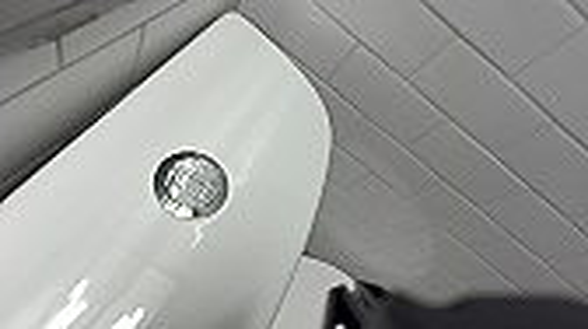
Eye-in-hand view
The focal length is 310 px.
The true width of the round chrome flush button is 0.053 meters.
